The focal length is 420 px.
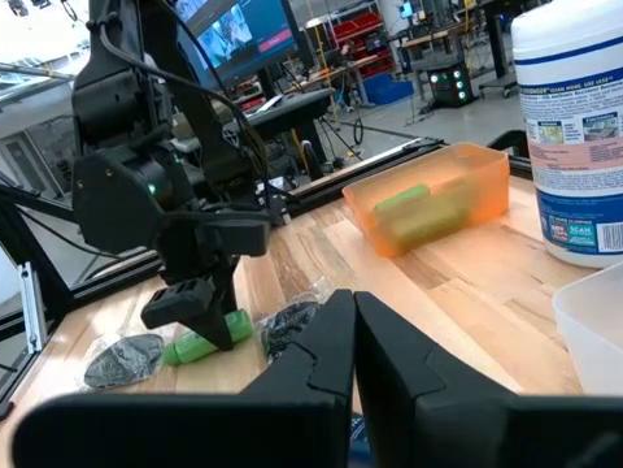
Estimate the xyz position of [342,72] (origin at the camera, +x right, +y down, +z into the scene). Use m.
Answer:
(0.317, -1.687, 4.407)

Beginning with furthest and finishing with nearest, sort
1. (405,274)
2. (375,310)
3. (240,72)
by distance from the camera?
(240,72)
(405,274)
(375,310)

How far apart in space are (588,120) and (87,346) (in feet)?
2.064

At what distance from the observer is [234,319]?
453 millimetres

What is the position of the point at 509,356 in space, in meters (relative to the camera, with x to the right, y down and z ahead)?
(0.146, 0.090, 0.308)

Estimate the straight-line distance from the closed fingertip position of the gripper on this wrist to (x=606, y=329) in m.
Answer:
0.253

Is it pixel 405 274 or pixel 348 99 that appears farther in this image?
pixel 348 99

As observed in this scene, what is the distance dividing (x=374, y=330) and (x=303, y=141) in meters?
1.852

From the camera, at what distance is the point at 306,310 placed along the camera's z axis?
1.472 feet

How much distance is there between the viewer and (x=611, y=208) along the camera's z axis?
0.326 meters

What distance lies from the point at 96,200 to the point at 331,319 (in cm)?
27.3

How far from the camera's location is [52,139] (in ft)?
14.401

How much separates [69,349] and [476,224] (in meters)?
0.573

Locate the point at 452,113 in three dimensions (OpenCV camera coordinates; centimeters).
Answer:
(130.1, -111.0, 389.3)

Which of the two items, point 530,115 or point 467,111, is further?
point 467,111

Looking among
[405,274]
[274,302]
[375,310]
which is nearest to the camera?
[375,310]

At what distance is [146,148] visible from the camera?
0.350 m

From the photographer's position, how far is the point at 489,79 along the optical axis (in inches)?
167.87

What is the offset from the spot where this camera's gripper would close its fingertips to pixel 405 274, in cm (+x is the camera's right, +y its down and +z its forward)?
(9.1, 2.5, 34.9)

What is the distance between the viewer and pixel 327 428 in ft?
0.116

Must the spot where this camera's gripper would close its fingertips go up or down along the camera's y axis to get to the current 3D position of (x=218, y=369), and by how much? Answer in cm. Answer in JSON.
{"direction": "down", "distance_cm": 11.7}

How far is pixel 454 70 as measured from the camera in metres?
3.934

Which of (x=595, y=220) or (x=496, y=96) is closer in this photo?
(x=595, y=220)

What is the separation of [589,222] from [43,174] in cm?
510.2

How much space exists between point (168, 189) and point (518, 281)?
31.8cm

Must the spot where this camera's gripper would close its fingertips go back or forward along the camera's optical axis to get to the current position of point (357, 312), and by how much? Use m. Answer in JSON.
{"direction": "back", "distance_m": 0.019}

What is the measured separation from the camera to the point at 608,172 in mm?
314
